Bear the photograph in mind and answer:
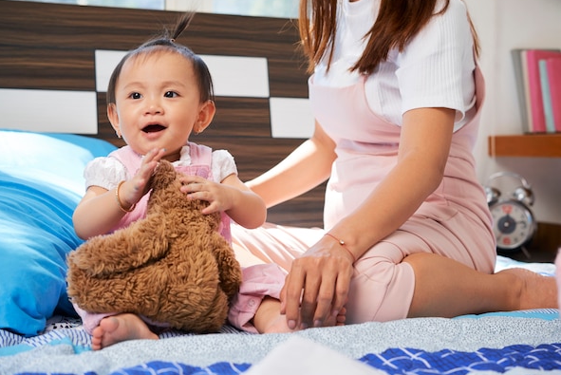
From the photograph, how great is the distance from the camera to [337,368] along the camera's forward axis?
64 centimetres

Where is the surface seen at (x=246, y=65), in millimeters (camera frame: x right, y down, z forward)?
(-115, -412, 2429)

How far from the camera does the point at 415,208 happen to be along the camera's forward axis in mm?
1234

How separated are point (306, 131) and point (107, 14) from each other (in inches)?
29.7

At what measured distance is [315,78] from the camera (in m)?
1.64

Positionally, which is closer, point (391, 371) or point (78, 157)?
point (391, 371)

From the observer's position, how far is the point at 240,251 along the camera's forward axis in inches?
60.0

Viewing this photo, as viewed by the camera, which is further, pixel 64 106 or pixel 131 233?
pixel 64 106

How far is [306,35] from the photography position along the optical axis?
5.69ft

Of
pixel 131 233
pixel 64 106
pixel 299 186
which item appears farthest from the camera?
pixel 64 106

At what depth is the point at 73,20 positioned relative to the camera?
2.23 m

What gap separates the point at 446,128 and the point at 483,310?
0.34 metres

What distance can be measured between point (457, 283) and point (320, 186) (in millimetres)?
1273

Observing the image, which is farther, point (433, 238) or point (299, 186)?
point (299, 186)

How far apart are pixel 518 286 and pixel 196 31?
144 centimetres

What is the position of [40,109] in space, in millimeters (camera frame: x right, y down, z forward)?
(-729, -236, 2188)

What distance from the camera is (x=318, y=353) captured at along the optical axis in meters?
0.67

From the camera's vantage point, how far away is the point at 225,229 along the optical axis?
128 cm

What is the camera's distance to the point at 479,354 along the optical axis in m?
0.92

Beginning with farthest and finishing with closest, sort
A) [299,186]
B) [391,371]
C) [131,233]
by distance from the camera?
1. [299,186]
2. [131,233]
3. [391,371]

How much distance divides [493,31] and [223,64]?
56.1 inches

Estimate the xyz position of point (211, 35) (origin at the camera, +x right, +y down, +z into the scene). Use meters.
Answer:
(-0.23, -0.51, 2.40)

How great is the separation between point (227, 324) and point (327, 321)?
0.21 meters
